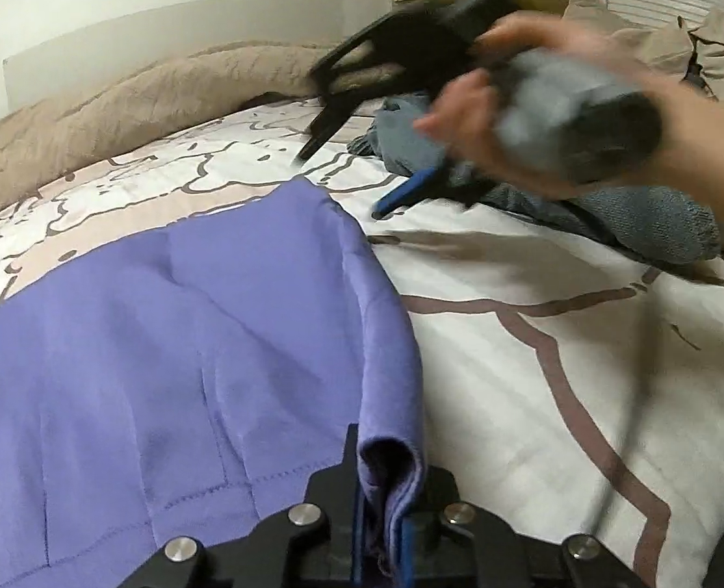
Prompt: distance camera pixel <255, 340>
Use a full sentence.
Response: Pixel <255, 340> sits 200 mm from the camera.

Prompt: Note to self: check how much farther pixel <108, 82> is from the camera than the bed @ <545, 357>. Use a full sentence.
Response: Relative to the camera, pixel <108, 82> is deeper than the bed @ <545, 357> by 593 mm.

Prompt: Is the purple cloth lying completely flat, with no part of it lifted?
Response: No, its edge is raised.

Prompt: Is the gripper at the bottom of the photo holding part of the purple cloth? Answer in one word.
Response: Yes

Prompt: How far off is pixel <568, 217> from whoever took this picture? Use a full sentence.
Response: The estimated depth of pixel <568, 217> from the camera is 302 mm.

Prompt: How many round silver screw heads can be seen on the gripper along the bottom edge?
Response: There are four round silver screw heads.

